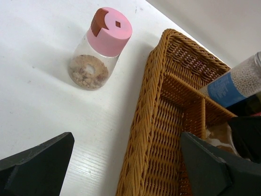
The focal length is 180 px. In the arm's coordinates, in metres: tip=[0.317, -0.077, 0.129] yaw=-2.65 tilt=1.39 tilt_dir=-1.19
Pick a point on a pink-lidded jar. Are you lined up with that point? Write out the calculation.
Pink-lidded jar: pixel (100, 50)
Going straight down, the gripper lands at: (82, 165)
Error right in the picture ~ -0.019 m, after correcting for the viewing angle (in raw pixels, the point is right of the landing spot)
Error up in the picture ~ 0.119 m
Picture right, in the arm's axes = (cos(yaw), sin(yaw)) = (cos(-2.65), sin(-2.65)) = (-0.882, -0.472)
Picture up, in the arm's axes = (-sin(yaw), cos(yaw)) = (0.472, -0.882)
Move = error right * picture right + error up * picture up = -0.019 * (-0.882, -0.472) + 0.119 * (0.472, -0.882) = (0.073, -0.096) m
Goal = tip + move = (0.317, -0.077) + (0.073, -0.096) = (0.390, -0.173) m
Length of the move = sqrt(0.073**2 + (-0.096)**2) = 0.121 m
Lined up (within 0.02 m)? 0.121 >= 0.02, so no
